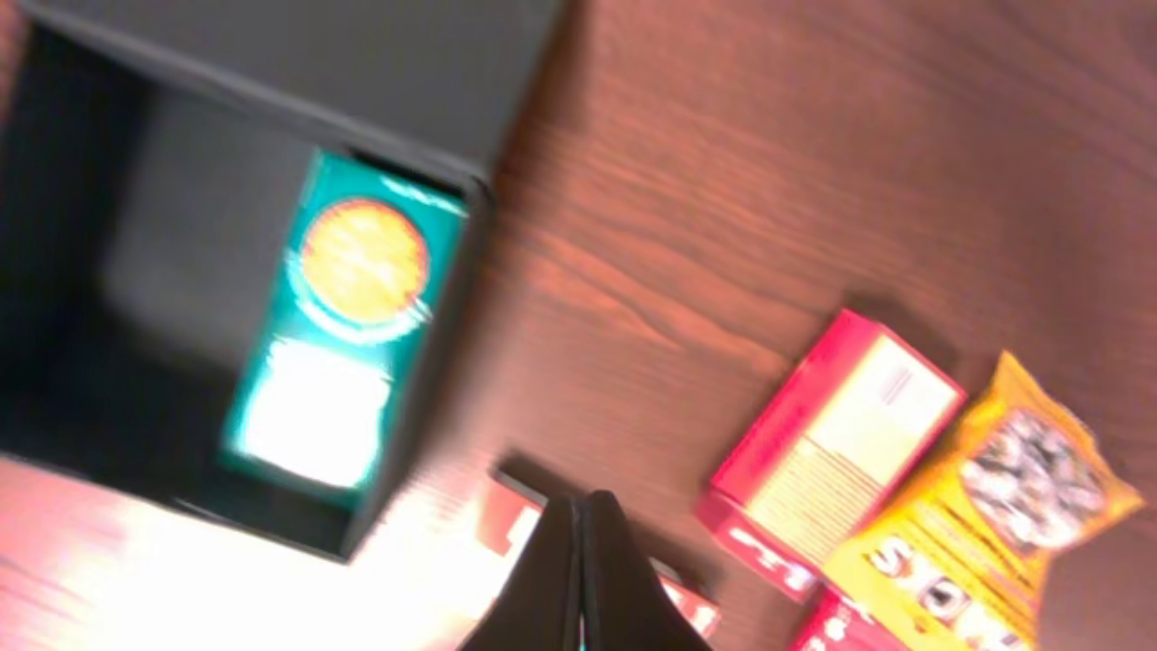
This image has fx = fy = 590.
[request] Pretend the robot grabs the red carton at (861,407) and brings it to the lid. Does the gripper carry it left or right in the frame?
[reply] left
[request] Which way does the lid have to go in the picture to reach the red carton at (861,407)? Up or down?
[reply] down
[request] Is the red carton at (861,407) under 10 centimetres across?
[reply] yes
